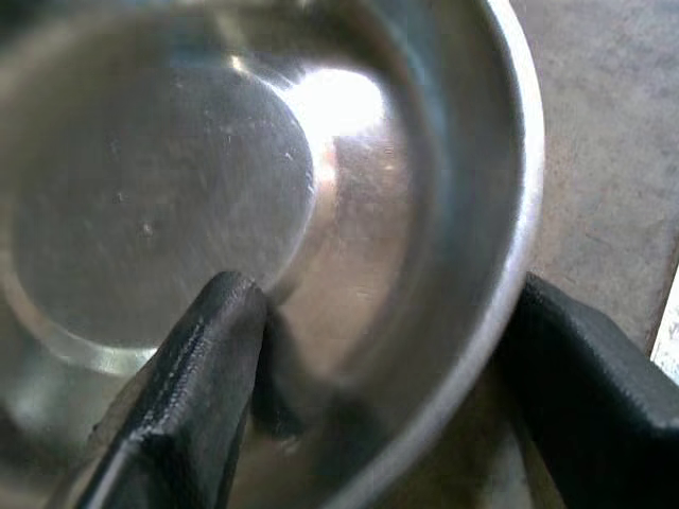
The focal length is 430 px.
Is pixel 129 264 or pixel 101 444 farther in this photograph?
pixel 129 264

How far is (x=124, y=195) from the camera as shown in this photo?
12.8 cm

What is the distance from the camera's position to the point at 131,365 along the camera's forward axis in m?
0.109

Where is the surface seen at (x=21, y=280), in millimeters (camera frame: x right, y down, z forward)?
(-92, 9, 122)

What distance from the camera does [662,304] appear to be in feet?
0.301

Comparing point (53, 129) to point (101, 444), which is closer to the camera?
point (101, 444)

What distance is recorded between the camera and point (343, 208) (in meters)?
0.115

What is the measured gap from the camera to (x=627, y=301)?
0.093 m

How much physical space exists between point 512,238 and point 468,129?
1.39 inches

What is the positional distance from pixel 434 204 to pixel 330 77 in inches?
2.07

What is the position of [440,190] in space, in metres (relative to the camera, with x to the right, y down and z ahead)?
(0.024, -0.014, 0.105)

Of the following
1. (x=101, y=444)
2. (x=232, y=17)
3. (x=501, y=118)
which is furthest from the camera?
(x=232, y=17)

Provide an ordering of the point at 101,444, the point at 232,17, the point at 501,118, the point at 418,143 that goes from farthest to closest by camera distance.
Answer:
1. the point at 232,17
2. the point at 418,143
3. the point at 501,118
4. the point at 101,444

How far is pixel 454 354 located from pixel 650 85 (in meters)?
0.112

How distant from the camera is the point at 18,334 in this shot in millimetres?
115

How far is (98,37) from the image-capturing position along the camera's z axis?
14.4 centimetres

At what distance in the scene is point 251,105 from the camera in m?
0.131

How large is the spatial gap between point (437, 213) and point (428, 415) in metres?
0.053

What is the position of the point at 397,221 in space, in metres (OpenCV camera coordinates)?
(0.014, -0.007, 0.109)

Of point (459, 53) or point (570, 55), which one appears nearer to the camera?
point (459, 53)

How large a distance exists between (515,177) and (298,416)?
0.215ft

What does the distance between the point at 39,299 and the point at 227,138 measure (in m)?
0.070

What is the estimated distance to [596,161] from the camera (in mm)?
113
